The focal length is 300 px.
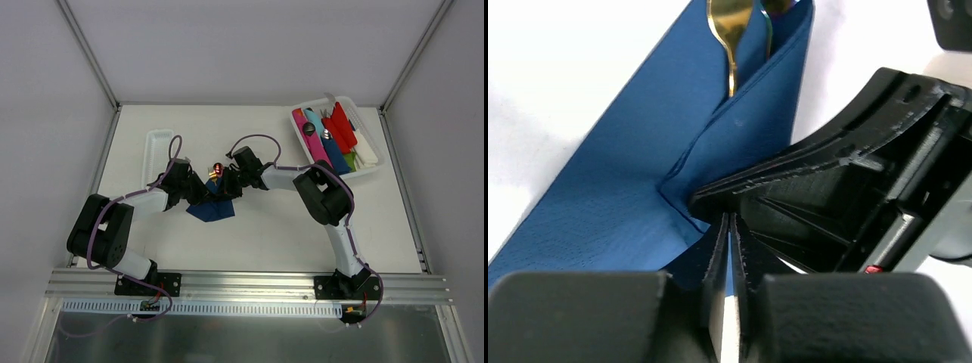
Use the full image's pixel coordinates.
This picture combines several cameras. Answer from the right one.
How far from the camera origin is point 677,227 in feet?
0.547

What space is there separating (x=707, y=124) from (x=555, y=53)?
0.068m

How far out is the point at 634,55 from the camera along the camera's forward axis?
0.114 meters

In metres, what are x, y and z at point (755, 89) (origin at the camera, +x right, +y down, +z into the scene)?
(0.017, -0.047, 0.145)

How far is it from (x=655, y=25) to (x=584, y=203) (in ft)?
0.255

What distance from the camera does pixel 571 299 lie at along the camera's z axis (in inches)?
1.26

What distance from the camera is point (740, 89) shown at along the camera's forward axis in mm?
142

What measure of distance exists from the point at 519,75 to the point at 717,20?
0.076 meters

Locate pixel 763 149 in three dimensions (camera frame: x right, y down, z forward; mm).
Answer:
(23, -19, 167)

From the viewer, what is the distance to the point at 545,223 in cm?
11.9

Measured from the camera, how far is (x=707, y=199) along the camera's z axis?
15.0cm

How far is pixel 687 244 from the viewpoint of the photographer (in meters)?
0.178

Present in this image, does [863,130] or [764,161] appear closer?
[863,130]

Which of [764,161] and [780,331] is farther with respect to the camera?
[764,161]

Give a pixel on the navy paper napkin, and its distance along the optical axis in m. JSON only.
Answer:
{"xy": [624, 196], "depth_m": 0.136}

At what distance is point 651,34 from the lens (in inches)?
4.50

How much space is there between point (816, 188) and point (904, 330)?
4.46 inches

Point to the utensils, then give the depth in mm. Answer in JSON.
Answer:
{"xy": [730, 34], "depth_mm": 128}

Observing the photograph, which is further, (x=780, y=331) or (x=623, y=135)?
(x=623, y=135)
